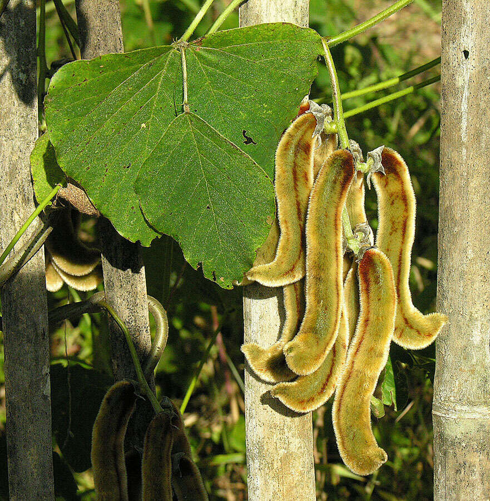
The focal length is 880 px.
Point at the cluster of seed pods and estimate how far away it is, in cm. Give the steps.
Pixel: (338, 282)
Opposite edges: (327, 107), (347, 466)
Apparent size = sqrt((347 - 327)**2 + (466 - 107)**2) = 360 px
True size ~ 14.5 cm
Distance from the camera = focal length * true size / apparent size = 880 * 14.5 / 360 = 35.4 cm
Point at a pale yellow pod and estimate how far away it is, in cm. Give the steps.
Pixel: (365, 365)
Opposite edges: (352, 470), (379, 250)
Apparent size = sqrt((379 - 352)**2 + (470 - 250)**2) = 222 px
True size ~ 8.8 cm
Distance from the camera = focal length * true size / apparent size = 880 * 8.8 / 222 = 34.9 cm
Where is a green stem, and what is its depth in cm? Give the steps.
Pixel: (134, 357)
Opposite edges: (104, 300), (158, 413)
Apparent size = sqrt((158 - 104)**2 + (413 - 300)**2) = 125 px
True size ~ 5.6 cm
Distance from the camera = focal length * true size / apparent size = 880 * 5.6 / 125 = 39.4 cm
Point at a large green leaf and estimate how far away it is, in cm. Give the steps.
Pixel: (185, 148)
Opposite edges: (76, 179), (314, 74)
Apparent size = sqrt((314 - 76)**2 + (179 - 74)**2) = 260 px
True size ~ 10.7 cm
Distance from the camera = focal length * true size / apparent size = 880 * 10.7 / 260 = 36.2 cm
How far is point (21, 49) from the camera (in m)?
0.383
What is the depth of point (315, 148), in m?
0.366
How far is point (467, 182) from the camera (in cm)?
36.0
